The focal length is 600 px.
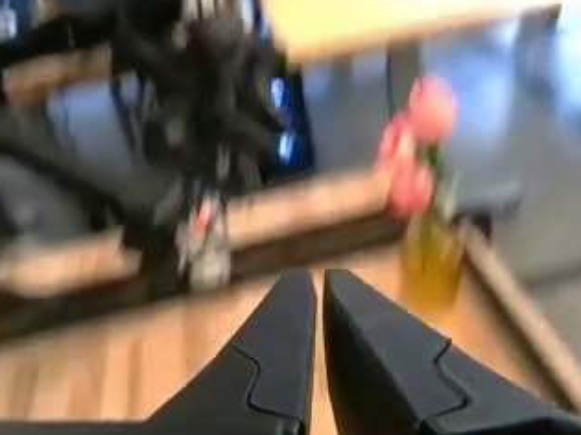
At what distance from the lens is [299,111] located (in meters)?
2.372

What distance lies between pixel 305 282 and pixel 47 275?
861mm

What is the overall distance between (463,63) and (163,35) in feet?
9.472

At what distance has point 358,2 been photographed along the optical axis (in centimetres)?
167.4

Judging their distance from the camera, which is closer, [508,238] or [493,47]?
[508,238]

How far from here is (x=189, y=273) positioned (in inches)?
31.04

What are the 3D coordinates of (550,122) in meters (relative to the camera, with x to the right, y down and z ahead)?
(1.096, -0.403, 2.547)

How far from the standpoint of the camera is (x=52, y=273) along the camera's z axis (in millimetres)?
873

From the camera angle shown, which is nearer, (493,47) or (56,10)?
(56,10)

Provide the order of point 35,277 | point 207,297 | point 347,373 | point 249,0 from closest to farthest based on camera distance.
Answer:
point 347,373 < point 207,297 < point 35,277 < point 249,0

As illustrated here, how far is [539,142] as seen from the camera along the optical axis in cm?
244.6

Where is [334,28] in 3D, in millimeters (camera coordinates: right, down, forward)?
(113, -485, 1527)

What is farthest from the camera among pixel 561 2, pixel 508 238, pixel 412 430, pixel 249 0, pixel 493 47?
pixel 493 47

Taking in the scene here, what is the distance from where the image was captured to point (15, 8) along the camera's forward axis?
186.4 centimetres

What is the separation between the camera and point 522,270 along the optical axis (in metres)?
1.889

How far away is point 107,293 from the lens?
800mm

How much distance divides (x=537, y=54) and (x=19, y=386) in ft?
10.090

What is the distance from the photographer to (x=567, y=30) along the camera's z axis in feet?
10.776

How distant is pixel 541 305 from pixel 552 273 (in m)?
0.139

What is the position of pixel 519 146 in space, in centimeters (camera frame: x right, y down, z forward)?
(92.5, -28.9, 244.8)

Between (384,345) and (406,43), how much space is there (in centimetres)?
146.1

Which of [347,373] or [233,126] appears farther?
[233,126]
